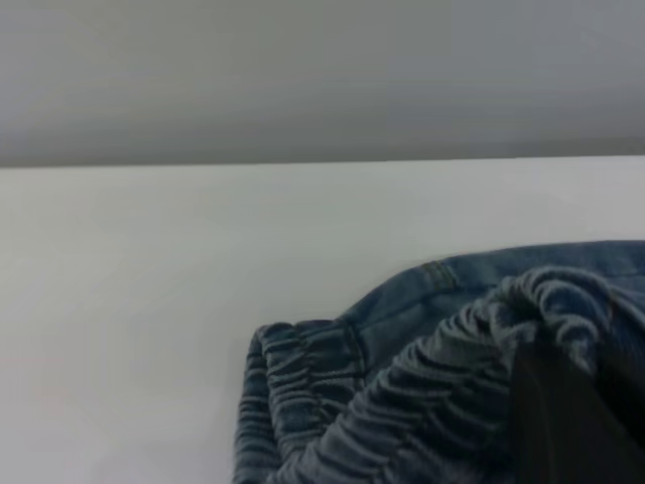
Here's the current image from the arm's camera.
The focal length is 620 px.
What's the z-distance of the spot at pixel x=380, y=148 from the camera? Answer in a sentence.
The spot at pixel x=380, y=148 appears at a camera distance of 537 mm.
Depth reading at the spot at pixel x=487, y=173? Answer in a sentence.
The range from the camera to the spot at pixel x=487, y=173 is 474 mm.
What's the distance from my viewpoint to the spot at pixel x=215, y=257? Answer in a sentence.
The range from the camera to the spot at pixel x=215, y=257 is 417 mm.
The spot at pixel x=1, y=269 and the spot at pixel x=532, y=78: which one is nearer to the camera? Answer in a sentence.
Of the spot at pixel x=1, y=269 and the spot at pixel x=532, y=78, the camera is closer to the spot at pixel x=1, y=269.
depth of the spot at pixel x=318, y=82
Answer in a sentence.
In this image, the depth of the spot at pixel x=318, y=82 is roughly 481 mm.
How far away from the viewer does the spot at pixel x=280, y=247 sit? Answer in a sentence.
From the lens, the spot at pixel x=280, y=247 is about 425 mm away.
